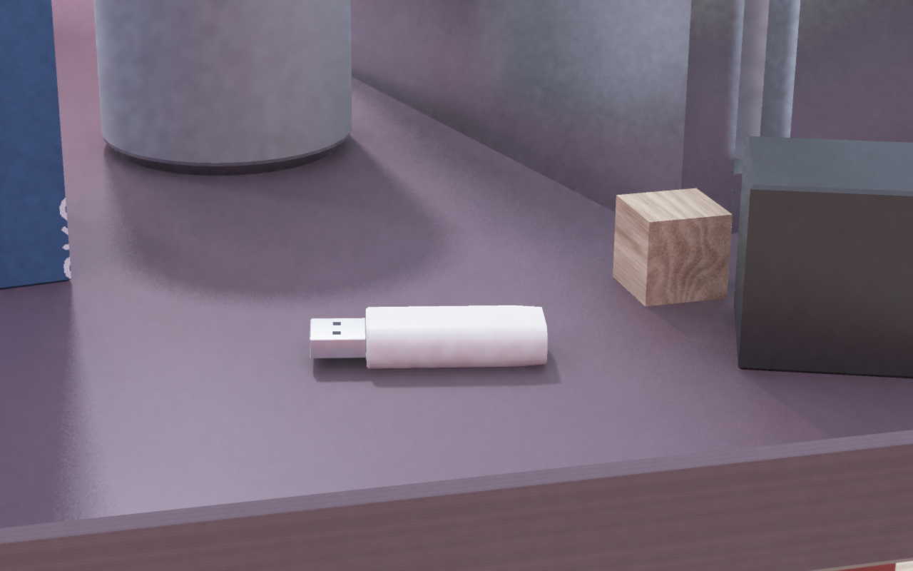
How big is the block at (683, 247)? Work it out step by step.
True size: about 2.8 cm
Opposite edges: (614, 245), (730, 249)
Size in pixels = sqrt((730 - 614)^2 + (249 - 245)^2) = 116 px
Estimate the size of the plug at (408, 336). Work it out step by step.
True size: about 5.0 cm
Opposite edges: (309, 338), (547, 335)
Size in pixels = sqrt((547 - 309)^2 + (338 - 335)^2) = 238 px
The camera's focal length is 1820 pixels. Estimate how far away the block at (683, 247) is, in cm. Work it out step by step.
Distance from the camera = focal length * true size / size in pixels = 1820 * 2.8 / 116 = 43.9 cm
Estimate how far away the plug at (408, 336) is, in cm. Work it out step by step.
Distance from the camera = focal length * true size / size in pixels = 1820 * 5.0 / 238 = 38.2 cm
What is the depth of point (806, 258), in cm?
37.9
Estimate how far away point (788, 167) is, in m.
0.39
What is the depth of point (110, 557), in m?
0.33
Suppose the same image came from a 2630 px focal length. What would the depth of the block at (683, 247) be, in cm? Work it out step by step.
Distance from the camera = focal length * true size / size in pixels = 2630 * 2.8 / 116 = 63.5 cm
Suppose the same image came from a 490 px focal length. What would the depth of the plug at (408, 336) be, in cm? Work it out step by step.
Distance from the camera = focal length * true size / size in pixels = 490 * 5.0 / 238 = 10.3 cm
